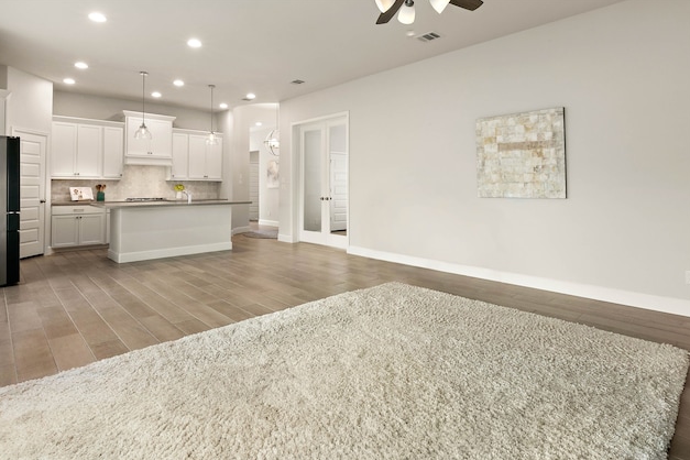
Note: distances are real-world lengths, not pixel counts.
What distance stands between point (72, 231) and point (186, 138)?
121 inches

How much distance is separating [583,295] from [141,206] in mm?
5810

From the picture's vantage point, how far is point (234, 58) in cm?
544

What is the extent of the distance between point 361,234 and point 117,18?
14.2 feet

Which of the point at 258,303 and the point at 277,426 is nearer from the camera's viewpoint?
the point at 277,426

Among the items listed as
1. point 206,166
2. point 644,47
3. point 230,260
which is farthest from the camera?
point 206,166

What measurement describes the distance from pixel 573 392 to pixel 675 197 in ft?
8.50

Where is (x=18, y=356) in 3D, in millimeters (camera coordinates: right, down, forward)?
(-2109, 813, 2474)

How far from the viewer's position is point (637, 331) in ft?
10.0

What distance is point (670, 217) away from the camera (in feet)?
11.6

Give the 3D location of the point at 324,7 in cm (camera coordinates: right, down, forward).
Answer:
(-21, -224, 388)

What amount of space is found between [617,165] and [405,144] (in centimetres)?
271

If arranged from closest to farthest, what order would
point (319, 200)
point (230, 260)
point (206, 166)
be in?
point (230, 260) → point (319, 200) → point (206, 166)

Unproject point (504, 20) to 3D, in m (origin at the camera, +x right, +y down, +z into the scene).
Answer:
(1.72, -2.26, 4.17)

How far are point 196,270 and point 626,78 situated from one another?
532cm

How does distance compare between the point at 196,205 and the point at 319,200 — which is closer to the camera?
the point at 196,205

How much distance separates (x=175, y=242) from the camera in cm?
622

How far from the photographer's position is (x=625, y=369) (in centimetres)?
231

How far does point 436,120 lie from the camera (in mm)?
5340

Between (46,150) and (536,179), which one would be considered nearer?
(536,179)

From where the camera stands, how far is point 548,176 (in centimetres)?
425

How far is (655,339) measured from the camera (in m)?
2.89

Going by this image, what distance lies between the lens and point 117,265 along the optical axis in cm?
543
